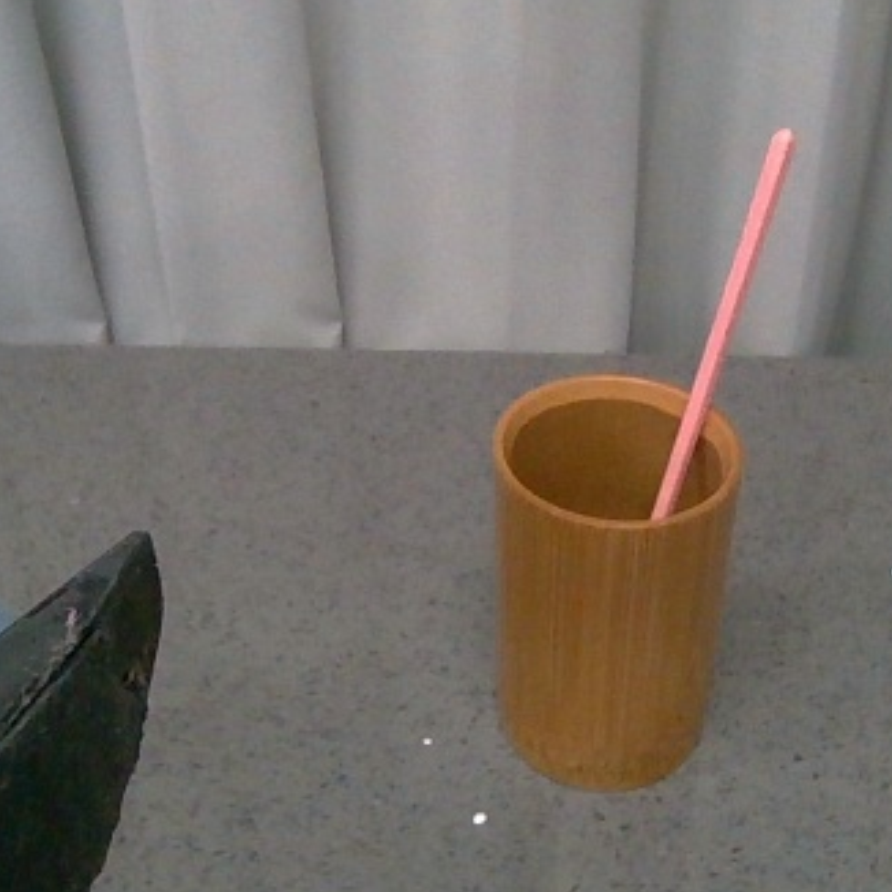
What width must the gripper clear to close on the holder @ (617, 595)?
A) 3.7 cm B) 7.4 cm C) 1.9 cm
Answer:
B) 7.4 cm
